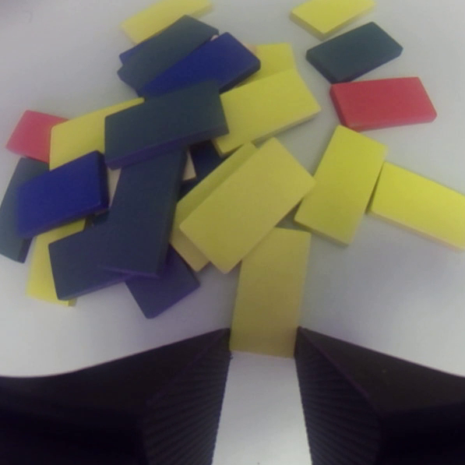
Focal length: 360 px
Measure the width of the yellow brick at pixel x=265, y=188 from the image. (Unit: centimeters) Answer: About 2.0cm.
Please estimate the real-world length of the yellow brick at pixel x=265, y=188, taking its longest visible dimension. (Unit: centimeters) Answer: Around 4.2cm, longest side.
